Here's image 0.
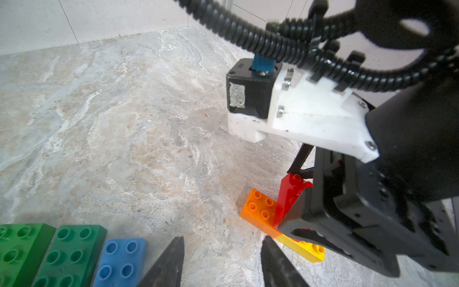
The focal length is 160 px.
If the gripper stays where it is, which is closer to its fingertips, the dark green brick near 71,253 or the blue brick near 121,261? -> blue brick
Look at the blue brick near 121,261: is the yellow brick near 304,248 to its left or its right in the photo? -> right
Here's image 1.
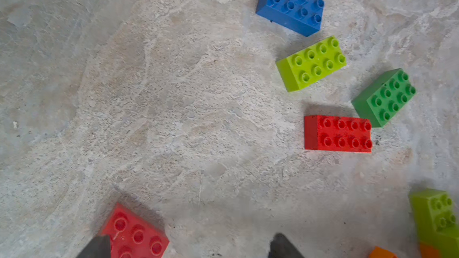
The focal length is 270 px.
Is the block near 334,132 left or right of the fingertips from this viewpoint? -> right
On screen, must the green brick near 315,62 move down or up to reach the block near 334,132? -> down
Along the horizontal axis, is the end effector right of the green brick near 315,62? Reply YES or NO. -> NO.
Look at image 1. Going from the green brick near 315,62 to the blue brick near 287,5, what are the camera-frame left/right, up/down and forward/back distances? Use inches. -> left: 1.1, up: 2.0 and back: 0.2
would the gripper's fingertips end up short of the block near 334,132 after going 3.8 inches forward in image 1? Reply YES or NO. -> YES.
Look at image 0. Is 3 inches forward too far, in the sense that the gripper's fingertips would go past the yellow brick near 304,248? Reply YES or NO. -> YES.
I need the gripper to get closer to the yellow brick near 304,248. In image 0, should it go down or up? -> down
